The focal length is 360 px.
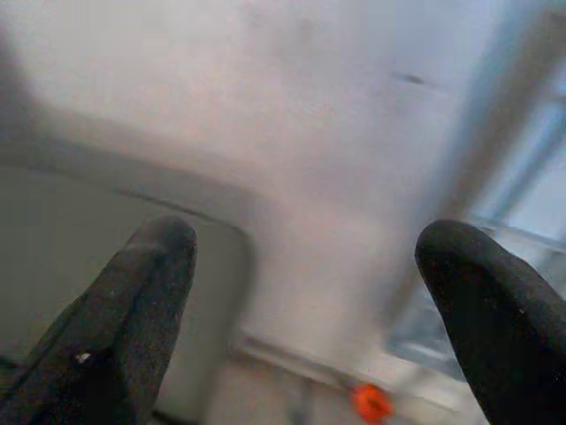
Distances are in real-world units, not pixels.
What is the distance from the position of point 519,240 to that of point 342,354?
55.4 centimetres

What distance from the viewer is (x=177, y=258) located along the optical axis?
8.6 centimetres

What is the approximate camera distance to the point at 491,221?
2.092 feet

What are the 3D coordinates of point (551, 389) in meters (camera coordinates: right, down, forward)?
(0.044, 0.030, 0.060)

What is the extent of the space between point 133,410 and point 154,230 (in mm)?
40

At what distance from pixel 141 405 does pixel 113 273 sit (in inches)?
1.06

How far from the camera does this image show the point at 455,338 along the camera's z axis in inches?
3.33

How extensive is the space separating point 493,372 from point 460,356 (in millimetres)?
12

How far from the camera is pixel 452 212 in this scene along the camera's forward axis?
648mm

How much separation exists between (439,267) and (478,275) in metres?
0.013

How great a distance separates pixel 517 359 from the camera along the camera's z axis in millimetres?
64

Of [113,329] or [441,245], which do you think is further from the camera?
[441,245]

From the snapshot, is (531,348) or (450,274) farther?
(450,274)

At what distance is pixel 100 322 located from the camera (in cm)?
6.0

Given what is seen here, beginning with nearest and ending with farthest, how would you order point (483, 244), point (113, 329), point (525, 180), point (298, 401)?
point (113, 329)
point (483, 244)
point (525, 180)
point (298, 401)

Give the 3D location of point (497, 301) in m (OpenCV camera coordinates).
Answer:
(0.041, 0.018, 0.070)

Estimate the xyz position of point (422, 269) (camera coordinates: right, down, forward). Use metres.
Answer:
(0.037, 0.016, 0.098)

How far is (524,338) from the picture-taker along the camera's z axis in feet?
0.207

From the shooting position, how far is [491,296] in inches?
2.84

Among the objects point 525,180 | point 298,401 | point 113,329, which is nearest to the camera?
point 113,329

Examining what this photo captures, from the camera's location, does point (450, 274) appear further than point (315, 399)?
No

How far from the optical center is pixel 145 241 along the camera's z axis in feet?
0.275

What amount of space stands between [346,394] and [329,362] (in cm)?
9.6
